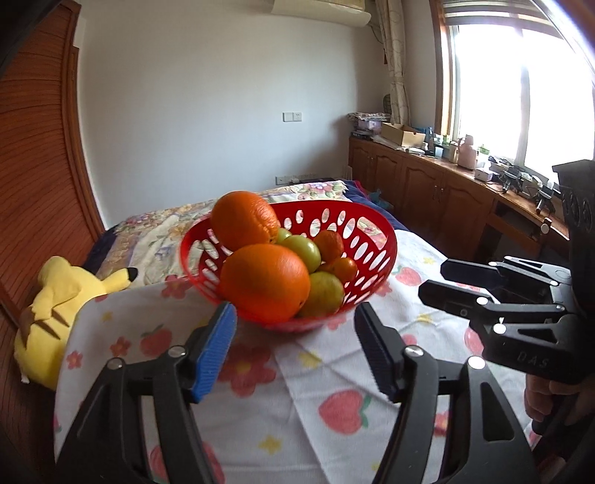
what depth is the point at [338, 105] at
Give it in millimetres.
The camera is 1837 millimetres from the point at [338, 105].
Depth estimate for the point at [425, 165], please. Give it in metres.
1.276 metres, roughly.
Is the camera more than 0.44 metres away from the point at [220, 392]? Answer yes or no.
No
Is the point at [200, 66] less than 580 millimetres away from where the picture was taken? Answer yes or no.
No
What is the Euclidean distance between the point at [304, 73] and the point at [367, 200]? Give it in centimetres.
I'd say 133.9 centimetres.
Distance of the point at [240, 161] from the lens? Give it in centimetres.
188.0 centimetres, roughly.
